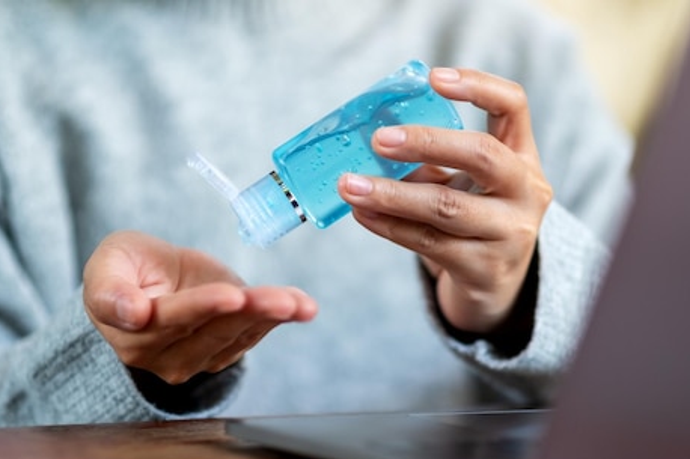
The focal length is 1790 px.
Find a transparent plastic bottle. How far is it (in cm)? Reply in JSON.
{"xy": [333, 157], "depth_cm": 72.8}
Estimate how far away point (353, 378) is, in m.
1.05
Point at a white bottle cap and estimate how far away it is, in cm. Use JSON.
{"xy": [255, 203], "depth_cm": 73.7}
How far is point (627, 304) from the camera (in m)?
0.49
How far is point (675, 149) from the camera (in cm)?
48.5
